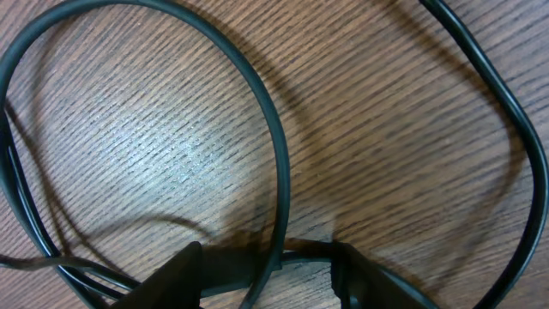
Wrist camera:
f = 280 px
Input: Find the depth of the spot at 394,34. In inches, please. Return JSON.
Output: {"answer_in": 3.1}
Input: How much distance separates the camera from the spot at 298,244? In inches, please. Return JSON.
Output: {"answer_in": 4.0}
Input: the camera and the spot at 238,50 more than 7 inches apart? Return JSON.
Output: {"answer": false}
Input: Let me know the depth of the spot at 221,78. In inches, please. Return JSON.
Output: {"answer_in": 3.6}
